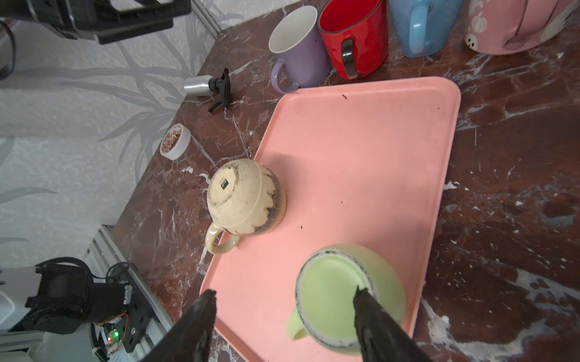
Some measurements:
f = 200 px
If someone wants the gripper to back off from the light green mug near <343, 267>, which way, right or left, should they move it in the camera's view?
left
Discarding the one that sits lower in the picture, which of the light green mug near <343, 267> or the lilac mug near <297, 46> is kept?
the lilac mug
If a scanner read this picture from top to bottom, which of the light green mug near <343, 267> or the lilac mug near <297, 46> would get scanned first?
the lilac mug
